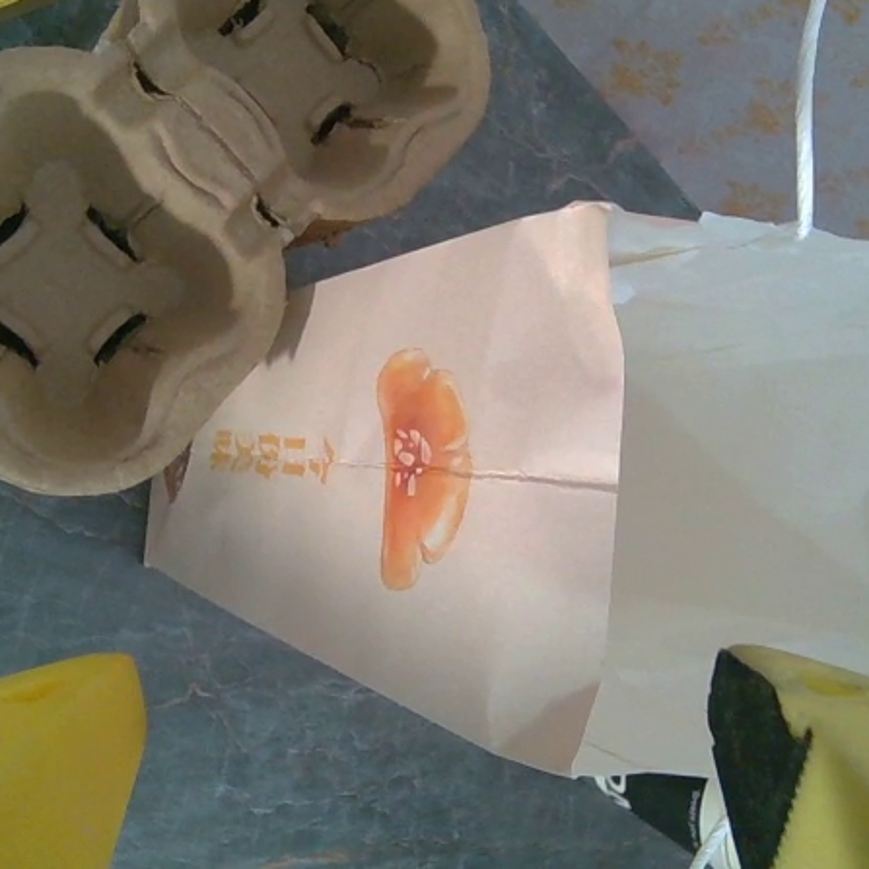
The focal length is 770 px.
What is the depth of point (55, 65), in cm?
19.7
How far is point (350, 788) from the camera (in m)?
0.415
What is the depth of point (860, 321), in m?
0.275
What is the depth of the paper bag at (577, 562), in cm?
14.5
